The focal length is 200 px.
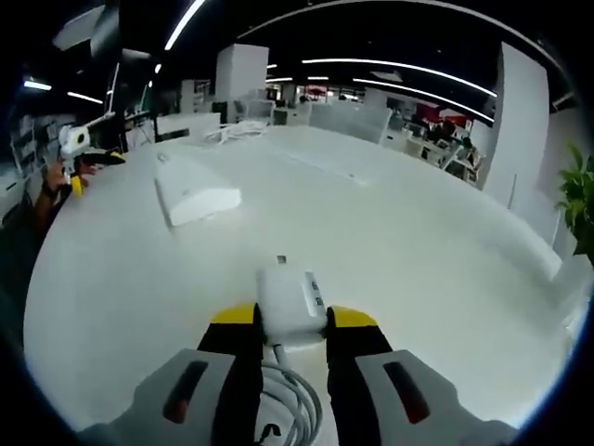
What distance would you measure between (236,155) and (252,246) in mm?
333

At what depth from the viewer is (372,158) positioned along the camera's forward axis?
553 millimetres

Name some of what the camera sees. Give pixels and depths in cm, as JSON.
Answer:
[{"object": "white charger", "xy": [290, 302], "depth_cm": 9.8}]

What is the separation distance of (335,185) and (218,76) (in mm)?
4895

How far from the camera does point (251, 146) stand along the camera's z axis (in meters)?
0.523

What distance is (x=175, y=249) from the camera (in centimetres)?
16.4

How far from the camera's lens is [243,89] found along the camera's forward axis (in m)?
3.490

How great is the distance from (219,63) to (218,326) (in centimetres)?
518.3

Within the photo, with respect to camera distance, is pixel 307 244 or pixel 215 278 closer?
pixel 215 278

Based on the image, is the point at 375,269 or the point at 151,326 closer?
the point at 151,326

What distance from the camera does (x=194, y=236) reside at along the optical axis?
18.3 cm

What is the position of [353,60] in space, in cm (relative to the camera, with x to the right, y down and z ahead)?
(134.0, -384.9, 334.8)

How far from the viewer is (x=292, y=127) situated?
3.267 ft

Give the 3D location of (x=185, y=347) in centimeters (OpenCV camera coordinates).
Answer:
(-7.3, 8.1, 9.2)

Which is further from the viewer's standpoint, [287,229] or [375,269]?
[287,229]

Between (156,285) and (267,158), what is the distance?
36.2 cm

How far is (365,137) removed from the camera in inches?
40.56

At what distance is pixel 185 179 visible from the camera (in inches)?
9.15
